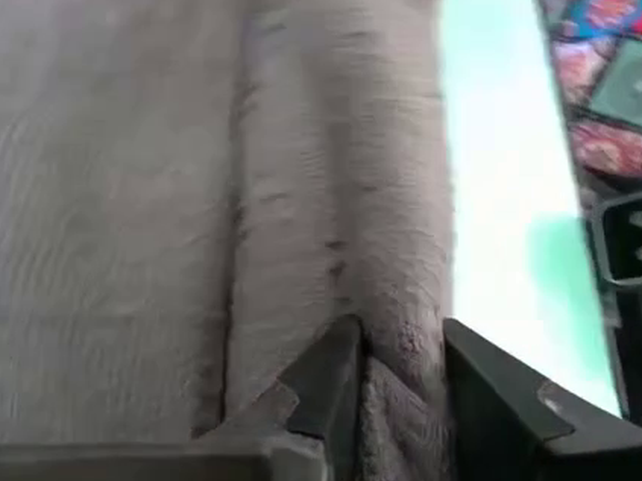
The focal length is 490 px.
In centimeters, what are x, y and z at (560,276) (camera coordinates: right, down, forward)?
(11.9, 1.8, 23.5)

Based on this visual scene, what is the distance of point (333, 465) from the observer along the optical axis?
0.219 feet

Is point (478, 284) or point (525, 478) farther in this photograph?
point (478, 284)

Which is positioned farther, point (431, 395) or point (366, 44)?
point (366, 44)

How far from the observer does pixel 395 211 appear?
0.109m

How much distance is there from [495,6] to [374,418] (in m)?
0.254

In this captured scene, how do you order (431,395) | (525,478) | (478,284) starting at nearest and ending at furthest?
(525,478) → (431,395) → (478,284)

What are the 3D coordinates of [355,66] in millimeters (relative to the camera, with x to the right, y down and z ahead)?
(9, -46, 130)

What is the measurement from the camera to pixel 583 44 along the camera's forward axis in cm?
232.5

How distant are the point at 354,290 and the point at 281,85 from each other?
63 mm

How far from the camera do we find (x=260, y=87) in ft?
0.446

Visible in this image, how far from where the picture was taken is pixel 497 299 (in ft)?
0.636

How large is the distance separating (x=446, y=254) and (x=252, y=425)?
0.206 feet

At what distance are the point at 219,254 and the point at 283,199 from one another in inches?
0.78

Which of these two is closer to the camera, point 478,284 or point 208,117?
point 208,117

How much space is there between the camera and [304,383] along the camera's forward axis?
7.4 cm

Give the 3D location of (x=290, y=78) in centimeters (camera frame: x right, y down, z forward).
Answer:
(-0.8, -4.4, 13.5)

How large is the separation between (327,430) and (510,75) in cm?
24.6

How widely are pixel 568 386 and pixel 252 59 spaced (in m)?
0.190

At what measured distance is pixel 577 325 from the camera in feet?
0.766

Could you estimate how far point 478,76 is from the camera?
0.767 feet

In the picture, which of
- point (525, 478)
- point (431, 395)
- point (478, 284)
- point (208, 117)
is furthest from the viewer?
point (478, 284)

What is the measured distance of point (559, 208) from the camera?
0.829ft
